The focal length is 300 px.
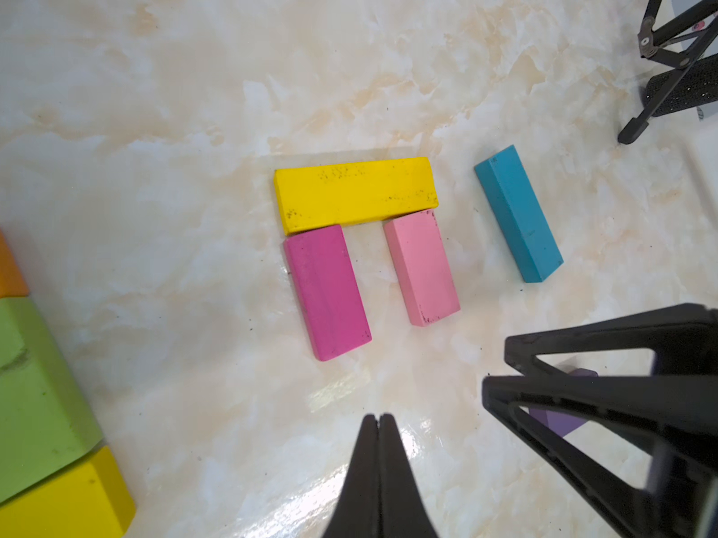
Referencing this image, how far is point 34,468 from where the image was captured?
113 millimetres

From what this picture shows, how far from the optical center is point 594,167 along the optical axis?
0.832 ft

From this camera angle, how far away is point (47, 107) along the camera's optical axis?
0.435 ft

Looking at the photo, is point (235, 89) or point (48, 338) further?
point (235, 89)

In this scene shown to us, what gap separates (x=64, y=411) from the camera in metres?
0.117

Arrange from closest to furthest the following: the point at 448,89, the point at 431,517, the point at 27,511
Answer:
the point at 27,511 → the point at 431,517 → the point at 448,89

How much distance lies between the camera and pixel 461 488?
0.185 metres

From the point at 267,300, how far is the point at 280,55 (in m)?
0.125

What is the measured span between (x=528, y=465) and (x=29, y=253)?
0.291 meters

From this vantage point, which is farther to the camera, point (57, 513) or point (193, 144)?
point (193, 144)

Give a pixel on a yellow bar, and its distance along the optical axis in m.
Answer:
[355,194], 0.159 m

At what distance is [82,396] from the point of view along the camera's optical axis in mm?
128

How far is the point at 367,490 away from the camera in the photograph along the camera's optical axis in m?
0.067

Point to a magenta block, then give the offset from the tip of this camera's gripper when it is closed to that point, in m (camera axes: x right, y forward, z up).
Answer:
(326, 292), offset (-0.022, 0.055, 0.038)

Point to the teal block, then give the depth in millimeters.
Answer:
[518,213], 198 millimeters

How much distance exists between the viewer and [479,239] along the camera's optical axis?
203 mm

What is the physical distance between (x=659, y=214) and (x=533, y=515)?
11.50 inches

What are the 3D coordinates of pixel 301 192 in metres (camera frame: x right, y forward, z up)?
(-0.028, 0.150, 0.035)

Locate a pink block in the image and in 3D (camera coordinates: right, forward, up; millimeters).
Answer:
[420,266], at (35, 170, 2)

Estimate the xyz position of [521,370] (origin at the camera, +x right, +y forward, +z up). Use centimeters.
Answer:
(7.8, 14.0, -4.5)

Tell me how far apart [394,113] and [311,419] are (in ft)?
0.569
